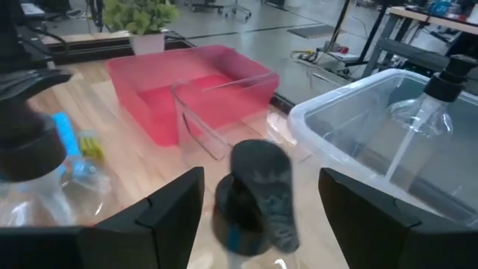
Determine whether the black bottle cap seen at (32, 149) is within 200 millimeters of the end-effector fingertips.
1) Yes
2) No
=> 1
